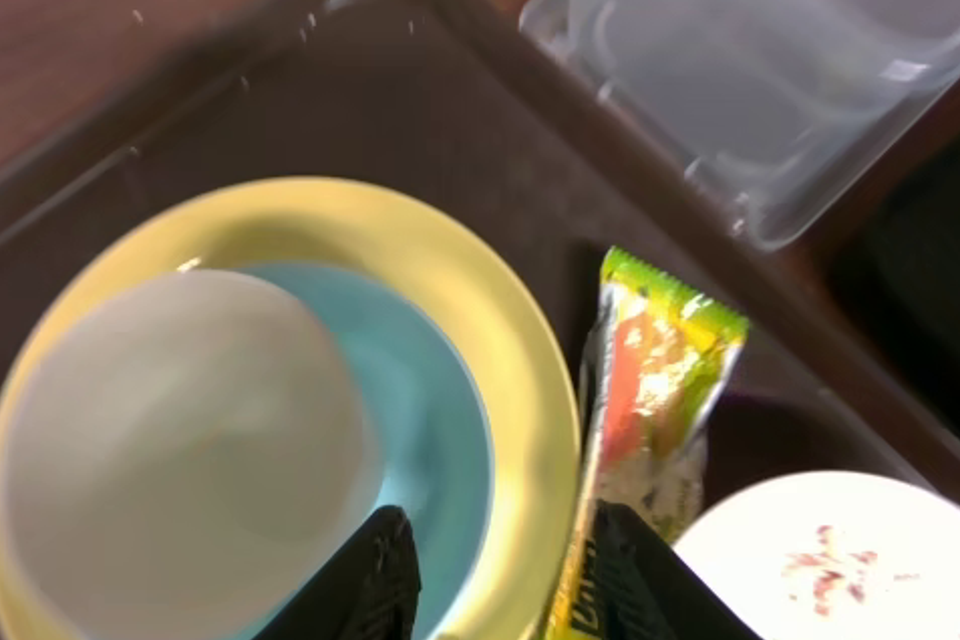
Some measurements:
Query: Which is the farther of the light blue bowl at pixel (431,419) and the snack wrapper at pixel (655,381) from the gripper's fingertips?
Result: snack wrapper
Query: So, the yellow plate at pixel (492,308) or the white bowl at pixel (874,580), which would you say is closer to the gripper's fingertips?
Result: yellow plate
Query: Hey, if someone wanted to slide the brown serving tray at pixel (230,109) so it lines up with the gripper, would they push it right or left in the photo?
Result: right
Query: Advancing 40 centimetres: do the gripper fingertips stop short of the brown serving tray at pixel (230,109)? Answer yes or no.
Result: No
